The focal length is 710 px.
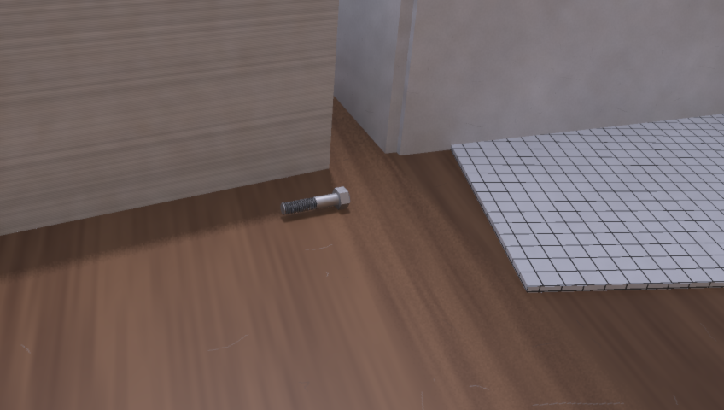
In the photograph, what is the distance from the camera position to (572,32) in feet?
1.08

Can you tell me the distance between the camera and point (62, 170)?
25.1cm

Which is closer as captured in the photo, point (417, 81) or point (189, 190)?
point (189, 190)

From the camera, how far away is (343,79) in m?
0.37

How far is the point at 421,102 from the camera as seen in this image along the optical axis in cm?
31.9

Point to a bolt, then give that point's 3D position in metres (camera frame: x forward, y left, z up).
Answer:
(318, 202), at (0.277, 0.017, 0.001)

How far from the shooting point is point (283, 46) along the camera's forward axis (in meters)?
0.27

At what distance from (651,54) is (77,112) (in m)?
0.27

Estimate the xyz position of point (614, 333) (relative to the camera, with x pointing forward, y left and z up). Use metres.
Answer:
(0.231, -0.082, -0.042)

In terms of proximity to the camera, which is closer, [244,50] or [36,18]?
[36,18]

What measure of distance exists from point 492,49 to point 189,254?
164 mm

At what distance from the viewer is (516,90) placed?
1.102 feet

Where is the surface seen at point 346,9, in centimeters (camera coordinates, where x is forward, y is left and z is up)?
(35.2, 0.8, 9.7)

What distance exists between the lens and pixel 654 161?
33.9 centimetres

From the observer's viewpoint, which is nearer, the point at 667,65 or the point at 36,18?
the point at 36,18

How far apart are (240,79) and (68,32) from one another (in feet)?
0.21

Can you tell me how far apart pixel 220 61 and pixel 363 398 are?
13.6cm

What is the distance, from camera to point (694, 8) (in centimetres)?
35.1
